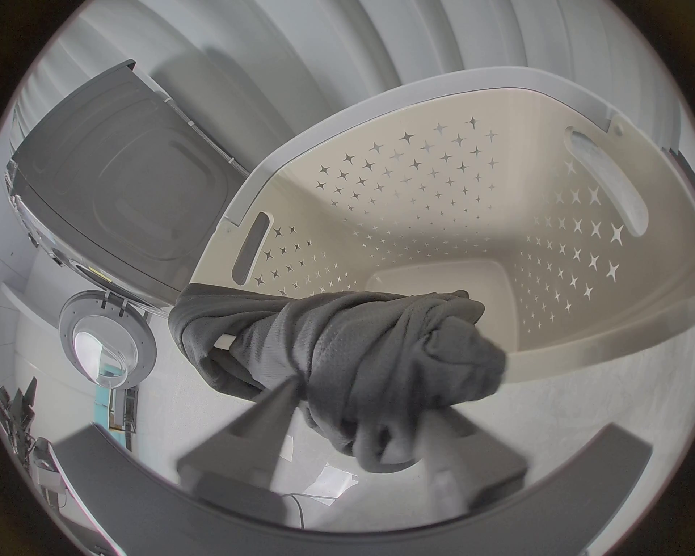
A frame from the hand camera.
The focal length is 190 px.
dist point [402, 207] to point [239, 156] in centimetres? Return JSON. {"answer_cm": 54.1}
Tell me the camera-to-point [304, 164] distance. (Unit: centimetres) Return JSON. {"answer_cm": 24.2}
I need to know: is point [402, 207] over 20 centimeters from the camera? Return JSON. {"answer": true}
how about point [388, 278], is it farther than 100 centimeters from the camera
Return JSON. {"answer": false}
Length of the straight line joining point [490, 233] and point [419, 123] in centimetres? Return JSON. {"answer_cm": 22.7}
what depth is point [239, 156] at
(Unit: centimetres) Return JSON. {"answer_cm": 47.7}
